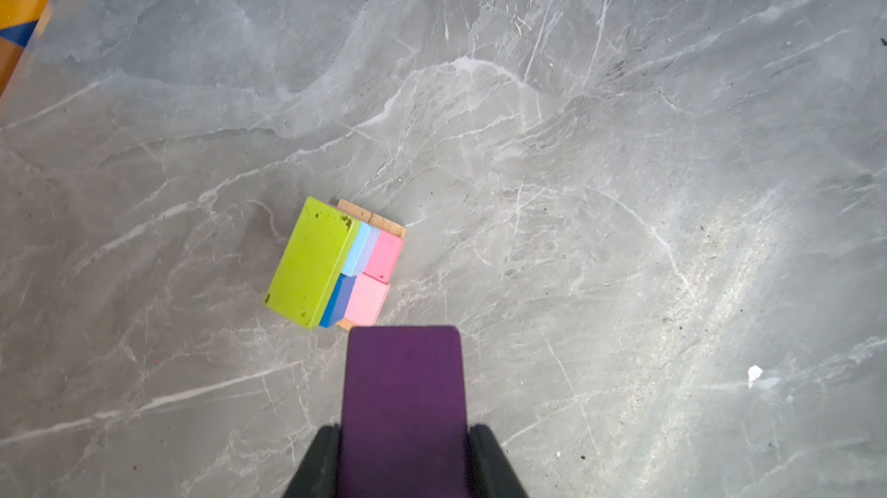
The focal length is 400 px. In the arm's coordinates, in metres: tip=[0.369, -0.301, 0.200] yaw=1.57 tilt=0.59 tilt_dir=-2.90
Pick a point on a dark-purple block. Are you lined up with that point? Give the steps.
Dark-purple block: at (404, 384)
Spot straight below the gripper: (401, 453)
Offset right in the picture ≈ 0.001 m
Offset up in the picture ≈ 0.015 m
Picture right, in the arm's axes = (cos(yaw), sin(yaw)) = (cos(1.57), sin(1.57)) = (0.001, 1.000)
Picture up, in the arm's axes = (-sin(yaw), cos(yaw)) = (-1.000, 0.001)
Move = offset right · picture right + offset up · picture up = 0.001 · (0.001, 1.000) + 0.015 · (-1.000, 0.001) = (-0.015, 0.001) m
Target = tip + move = (0.369, -0.301) + (-0.015, 0.001) = (0.354, -0.300) m
Length of the move = √((-0.015)² + 0.001²) = 0.015 m
Lined up (within 0.02 m)? 0.015 < 0.02, so yes
